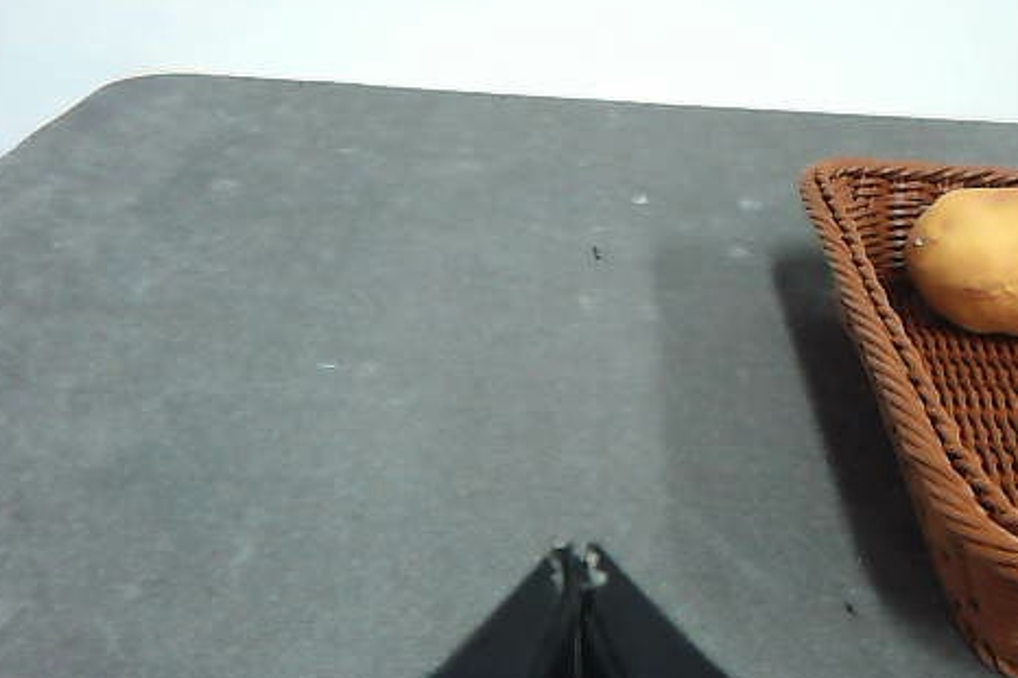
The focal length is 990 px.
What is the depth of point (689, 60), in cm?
70.1
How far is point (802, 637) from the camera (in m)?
0.28
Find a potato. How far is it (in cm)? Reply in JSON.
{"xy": [1014, 261], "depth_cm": 39.6}
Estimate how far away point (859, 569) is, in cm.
31.0
